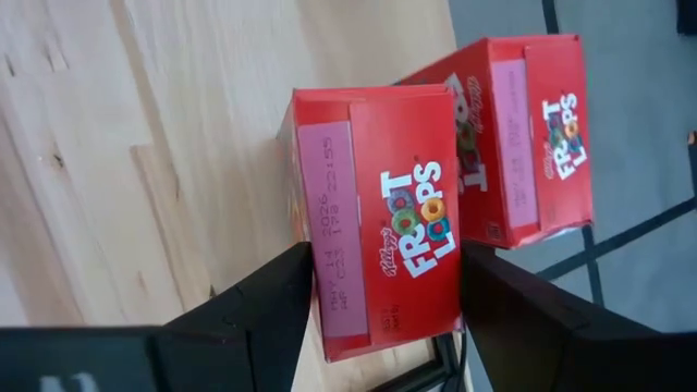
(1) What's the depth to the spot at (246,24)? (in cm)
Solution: About 19.8cm.
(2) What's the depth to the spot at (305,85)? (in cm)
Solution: About 21.2cm.
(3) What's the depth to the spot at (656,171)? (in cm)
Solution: About 195.7cm.
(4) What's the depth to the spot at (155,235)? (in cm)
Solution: About 32.0cm.
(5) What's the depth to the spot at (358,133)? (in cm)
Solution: About 8.8cm.
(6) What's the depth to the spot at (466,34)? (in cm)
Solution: About 149.3cm.
